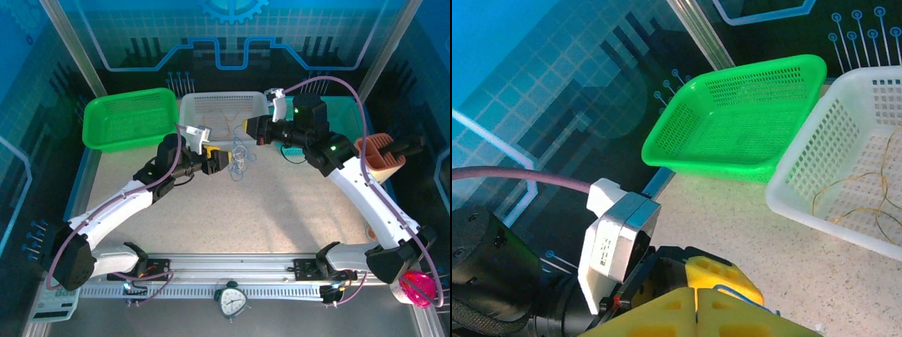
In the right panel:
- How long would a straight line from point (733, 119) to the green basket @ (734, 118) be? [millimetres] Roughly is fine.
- 3 mm or so.
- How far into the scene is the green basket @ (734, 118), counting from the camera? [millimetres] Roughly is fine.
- 764 mm from the camera.
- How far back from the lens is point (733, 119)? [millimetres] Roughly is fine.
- It's roughly 764 mm from the lens.
